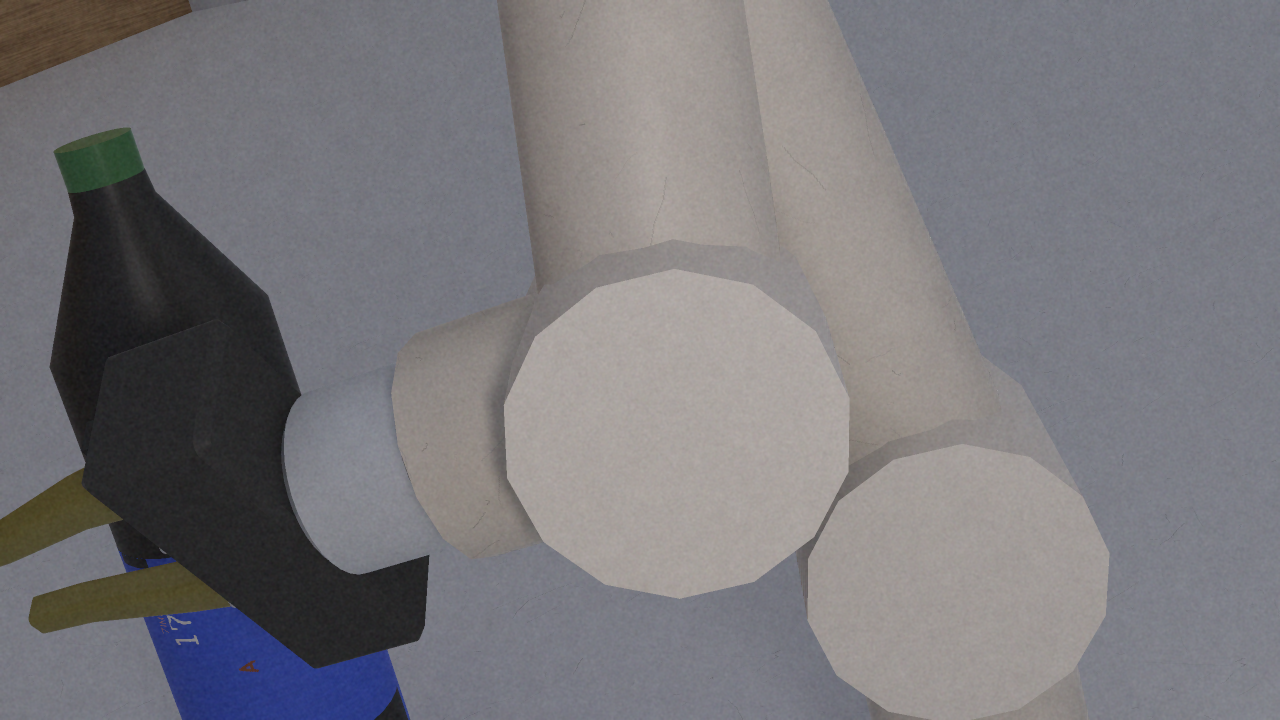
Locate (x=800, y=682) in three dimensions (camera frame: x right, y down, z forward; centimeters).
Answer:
(7.0, 14.1, 85.7)

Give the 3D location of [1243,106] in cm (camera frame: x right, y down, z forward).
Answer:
(47.5, -19.9, 154.2)

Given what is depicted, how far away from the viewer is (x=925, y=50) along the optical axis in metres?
2.063

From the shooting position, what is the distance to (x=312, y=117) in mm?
2713

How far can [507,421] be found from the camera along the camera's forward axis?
0.494 meters

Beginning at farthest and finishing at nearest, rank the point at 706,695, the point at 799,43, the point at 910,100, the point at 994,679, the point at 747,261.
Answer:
the point at 910,100, the point at 706,695, the point at 994,679, the point at 799,43, the point at 747,261

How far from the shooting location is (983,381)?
1.917ft

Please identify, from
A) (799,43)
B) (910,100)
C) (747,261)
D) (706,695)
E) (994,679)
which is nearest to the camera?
(747,261)

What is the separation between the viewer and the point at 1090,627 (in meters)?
0.572

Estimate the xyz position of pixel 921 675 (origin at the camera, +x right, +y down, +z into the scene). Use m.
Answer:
(0.083, 0.093, 0.577)

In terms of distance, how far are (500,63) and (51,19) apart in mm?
2010

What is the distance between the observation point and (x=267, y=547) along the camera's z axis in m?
0.562

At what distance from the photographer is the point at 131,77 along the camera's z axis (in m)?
3.758

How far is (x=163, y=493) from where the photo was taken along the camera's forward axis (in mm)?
540

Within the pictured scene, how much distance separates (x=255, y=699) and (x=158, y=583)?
166mm

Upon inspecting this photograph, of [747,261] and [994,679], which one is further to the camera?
[994,679]

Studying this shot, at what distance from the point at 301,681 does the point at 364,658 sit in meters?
0.031

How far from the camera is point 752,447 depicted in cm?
49.6

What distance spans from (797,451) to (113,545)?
85.7cm

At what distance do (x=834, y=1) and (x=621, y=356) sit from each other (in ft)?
6.812

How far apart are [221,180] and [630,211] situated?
1.998m

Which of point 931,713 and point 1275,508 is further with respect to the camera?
point 1275,508

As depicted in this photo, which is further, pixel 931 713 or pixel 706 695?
pixel 706 695
